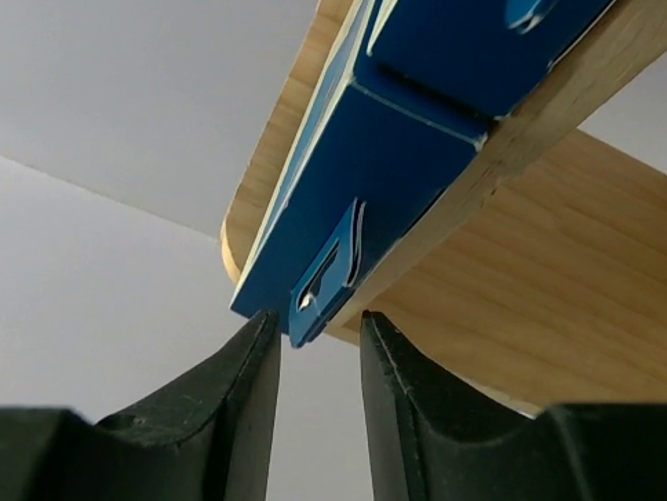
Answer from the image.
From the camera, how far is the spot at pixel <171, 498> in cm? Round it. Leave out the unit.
5

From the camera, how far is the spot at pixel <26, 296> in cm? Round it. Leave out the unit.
66

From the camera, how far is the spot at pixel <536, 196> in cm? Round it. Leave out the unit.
33

